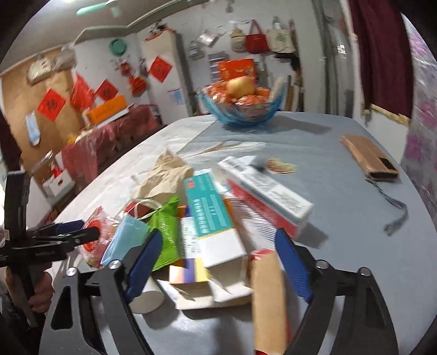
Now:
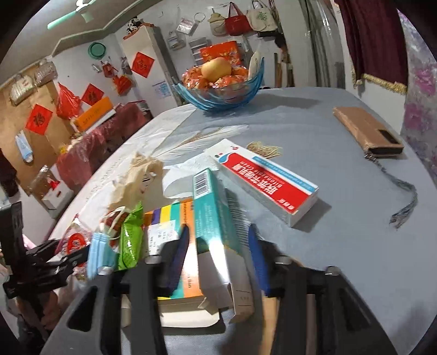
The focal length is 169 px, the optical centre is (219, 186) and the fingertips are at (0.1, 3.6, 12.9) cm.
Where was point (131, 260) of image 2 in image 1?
[169, 245]
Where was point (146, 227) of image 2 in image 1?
[179, 218]
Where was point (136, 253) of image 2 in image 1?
[174, 238]
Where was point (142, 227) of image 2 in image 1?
[176, 217]
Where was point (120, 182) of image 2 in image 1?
[143, 177]
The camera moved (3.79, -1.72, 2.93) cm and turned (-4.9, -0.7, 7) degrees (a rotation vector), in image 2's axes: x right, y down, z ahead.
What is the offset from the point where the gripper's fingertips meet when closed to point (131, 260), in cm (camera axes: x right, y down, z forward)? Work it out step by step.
Match in image 1: (169, 245)
Lens distortion: too large to triangulate
Depth ≈ 12.2 cm
Right of the camera ≈ -7.7 cm
Down from the camera ≈ 6.5 cm
Offset = (right, down, depth) - fingertips = (-7.7, 6.5, 12.2) - (0.1, 3.6, 12.9) = (-7.8, 2.9, -0.7) cm
Between the fingers? no
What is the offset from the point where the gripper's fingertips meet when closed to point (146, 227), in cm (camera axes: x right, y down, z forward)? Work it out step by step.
Match in image 1: (179, 218)
Lens distortion: too large to triangulate
Depth ≈ 16.4 cm
Right of the camera ≈ -7.9 cm
Down from the camera ≈ 4.4 cm
Offset = (right, down, depth) - fingertips = (-7.9, 4.4, 16.4) - (0.1, 3.6, 12.9) = (-8.0, 0.8, 3.5) cm
Between the fingers? no
